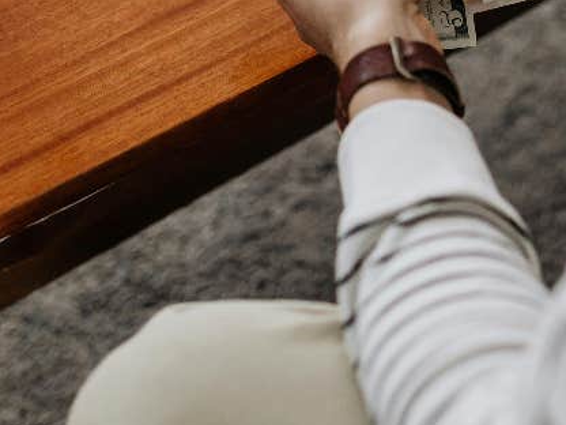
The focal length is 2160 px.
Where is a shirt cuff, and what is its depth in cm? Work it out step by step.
Position in the image: (410, 161)
Edge pixels: (339, 158), (486, 166)
Apparent size = sqrt((486 - 339)^2 + (166 - 158)^2) = 147 px
Real size ≈ 7.2 cm
Depth = focal length * real size / apparent size = 2160 * 7.2 / 147 = 105.8 cm
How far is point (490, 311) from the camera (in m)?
1.00
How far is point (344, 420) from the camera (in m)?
1.07
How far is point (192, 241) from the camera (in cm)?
166.8
